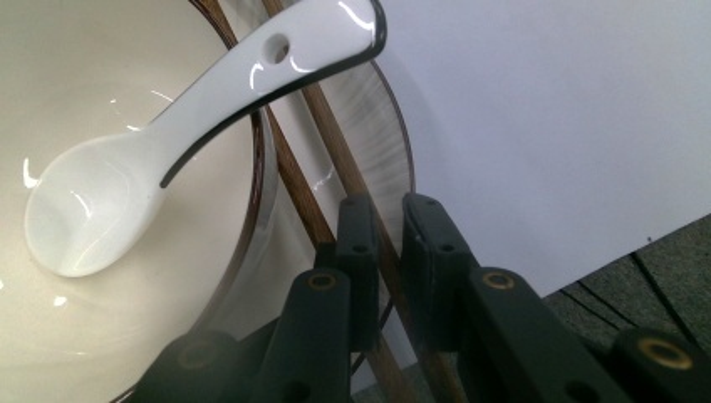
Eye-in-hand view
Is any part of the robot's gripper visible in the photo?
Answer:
Yes, the dark jaws of the gripper are visible.
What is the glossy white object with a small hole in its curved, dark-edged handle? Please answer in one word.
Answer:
Spoon
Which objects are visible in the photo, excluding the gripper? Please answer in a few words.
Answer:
Bowl, spoon, plate, chopsticks, white sheet, cables, grey carpet
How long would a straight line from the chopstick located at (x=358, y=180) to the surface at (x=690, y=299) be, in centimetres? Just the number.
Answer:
98.9
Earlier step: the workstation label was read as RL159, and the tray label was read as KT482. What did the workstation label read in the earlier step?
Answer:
The workstation label read RL159.
